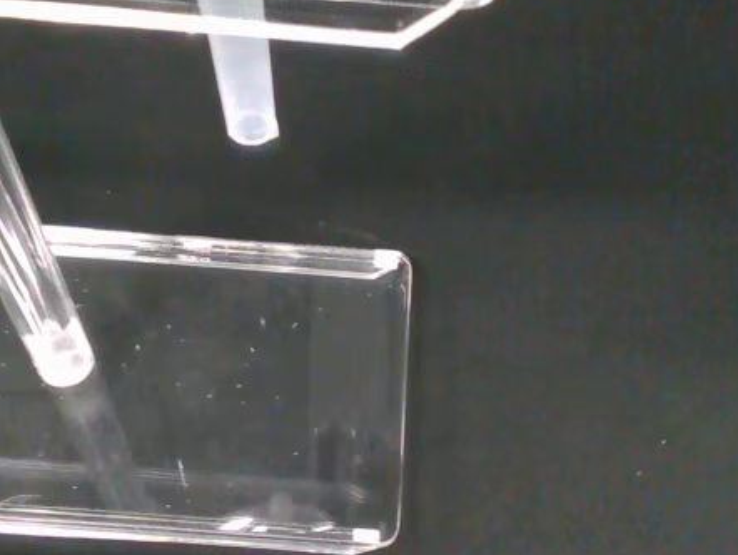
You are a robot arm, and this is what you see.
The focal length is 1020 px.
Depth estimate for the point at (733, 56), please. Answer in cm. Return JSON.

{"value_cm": 39}

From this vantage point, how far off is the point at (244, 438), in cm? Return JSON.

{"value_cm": 29}

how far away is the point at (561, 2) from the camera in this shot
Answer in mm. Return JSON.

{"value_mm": 399}

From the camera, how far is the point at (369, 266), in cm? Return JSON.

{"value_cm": 32}

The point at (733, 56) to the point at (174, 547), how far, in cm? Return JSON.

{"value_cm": 27}

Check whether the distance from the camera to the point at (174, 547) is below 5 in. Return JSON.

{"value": false}

